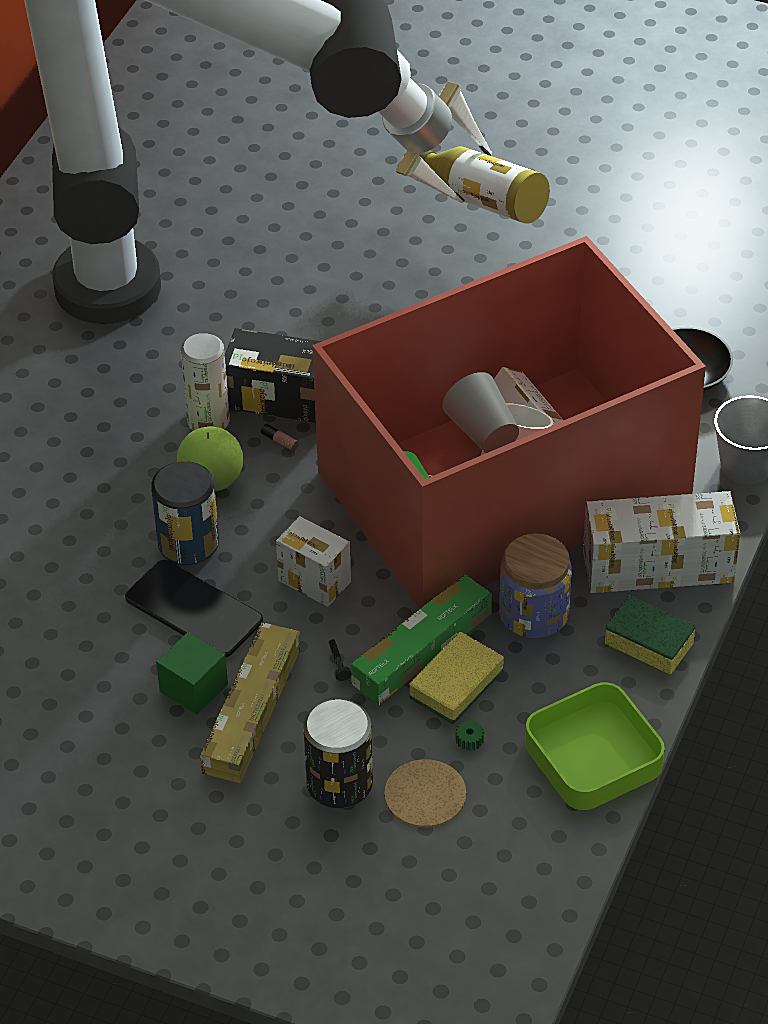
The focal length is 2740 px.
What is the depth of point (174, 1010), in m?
3.868
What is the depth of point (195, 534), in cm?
323.9
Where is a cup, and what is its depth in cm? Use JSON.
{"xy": [481, 411], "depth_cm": 316.9}
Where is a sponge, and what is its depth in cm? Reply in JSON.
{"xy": [456, 677], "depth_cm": 312.3}
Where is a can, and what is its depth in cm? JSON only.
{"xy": [185, 512], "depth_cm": 320.6}
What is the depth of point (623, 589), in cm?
324.1
